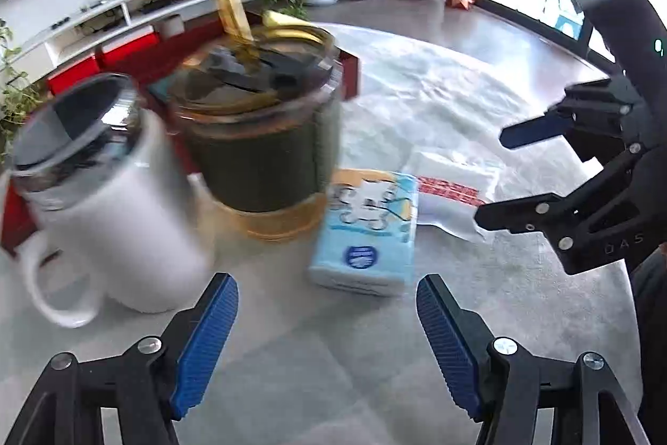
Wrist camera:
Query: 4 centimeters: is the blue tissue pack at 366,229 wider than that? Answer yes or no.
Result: yes
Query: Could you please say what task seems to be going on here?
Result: The grippers seem to be getting ready to pick up or move one of the small packets on the table.
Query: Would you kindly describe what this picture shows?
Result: Black gripper fingers with blue pads reach over a pale round table holding a white mug, a cup with a dark sleeve, a light blue packet with a cartoon animal, and a small white packet with red print, while another black gripper comes in from the right.
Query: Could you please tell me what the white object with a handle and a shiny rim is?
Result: It looks like a white mug with a shiny, silvery lid or rim.
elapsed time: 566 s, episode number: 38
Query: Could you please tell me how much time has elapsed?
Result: The elapsed time is 566 s.
